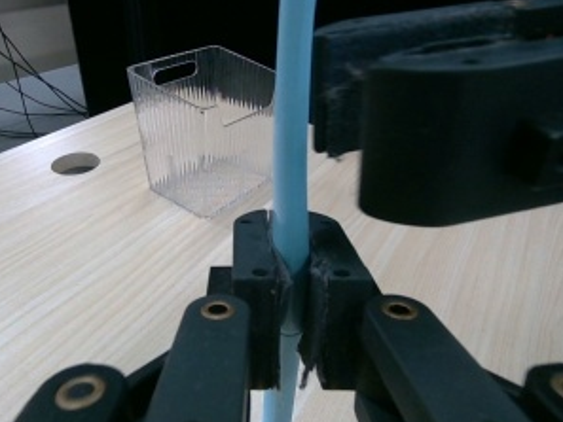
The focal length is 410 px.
For this image, determine the depth of the spot at (x=404, y=315). Report lengths in centimetres. Answer: ~7.0 centimeters.
Estimate the true distance between the spot at (x=228, y=165) and the spot at (x=108, y=256). Report lengths in centimetres. Answer: ~12.1 centimeters.
camera to the spot at (x=414, y=326) distance pls
Report lengths in centimetres. Answer: ~6.6 centimeters.
How far is the spot at (x=173, y=263) from where the picture was taken? Report lengths in centimetres. Answer: ~30.9 centimeters.
In this image, is the spot at (x=228, y=165) over 23 centimeters away from the camera? Answer: Yes.
How far do you reckon the spot at (x=404, y=315) is from the spot at (x=406, y=182)? Report lengths in centimetres. Answer: ~2.8 centimeters.
